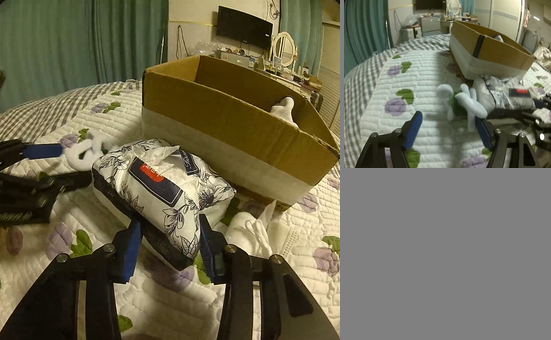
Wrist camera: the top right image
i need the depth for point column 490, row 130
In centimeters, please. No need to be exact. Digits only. 7
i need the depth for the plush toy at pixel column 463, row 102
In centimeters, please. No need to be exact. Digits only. 11
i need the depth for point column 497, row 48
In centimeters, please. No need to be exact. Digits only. 12
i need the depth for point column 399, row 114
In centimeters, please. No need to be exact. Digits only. 13
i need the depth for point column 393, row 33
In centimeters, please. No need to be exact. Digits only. 134
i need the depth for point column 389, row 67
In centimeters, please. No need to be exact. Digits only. 21
